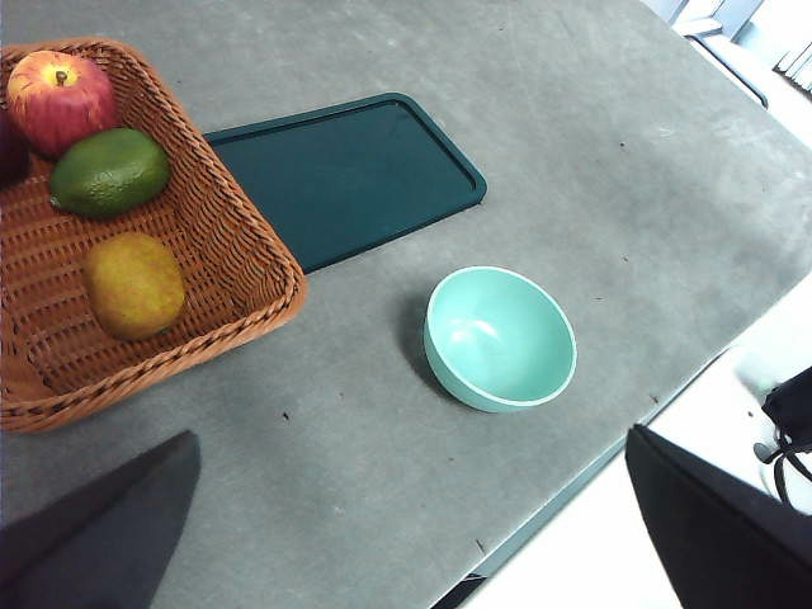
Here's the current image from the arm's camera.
1. If arms enter from the left and right edges of the photo and the nearer arm always does the grasp, should the left arm take the green fruit seen at (111, 171)?
yes
2. Panning which way, left or right, would be a mistake if you want the brown wicker basket seen at (64, 371) centred in the shot?
right
